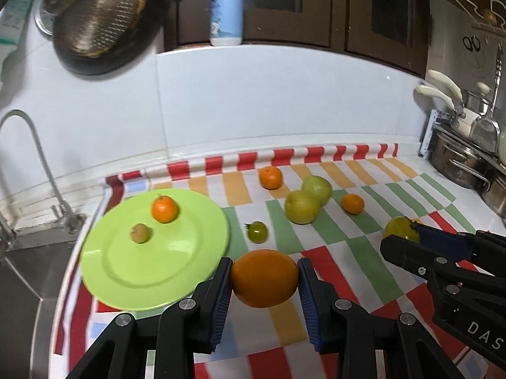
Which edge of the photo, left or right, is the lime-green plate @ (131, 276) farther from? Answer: Right
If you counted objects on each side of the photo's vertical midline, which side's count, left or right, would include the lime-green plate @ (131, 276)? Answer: Left
